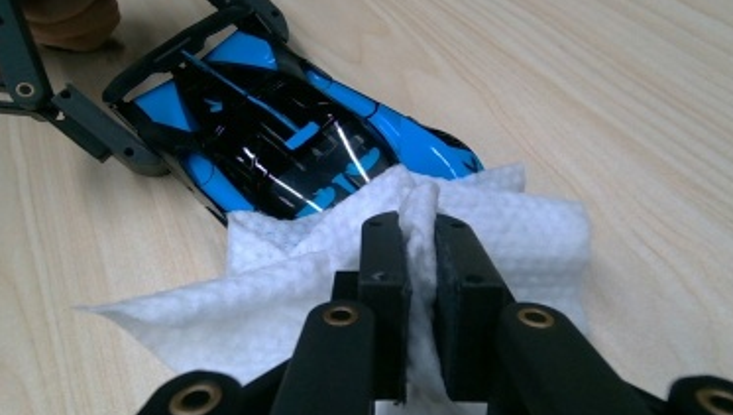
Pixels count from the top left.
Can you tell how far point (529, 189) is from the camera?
Approx. 14.5 centimetres.
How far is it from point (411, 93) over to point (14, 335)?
Approx. 16.9 centimetres.
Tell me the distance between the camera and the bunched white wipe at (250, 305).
Approx. 9.9 centimetres.
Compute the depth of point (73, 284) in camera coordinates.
Approx. 15.2 centimetres.
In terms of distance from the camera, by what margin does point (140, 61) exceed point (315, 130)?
Approx. 3.0 centimetres.
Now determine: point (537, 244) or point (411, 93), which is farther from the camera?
Point (411, 93).
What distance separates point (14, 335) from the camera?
Approx. 14.3 centimetres.
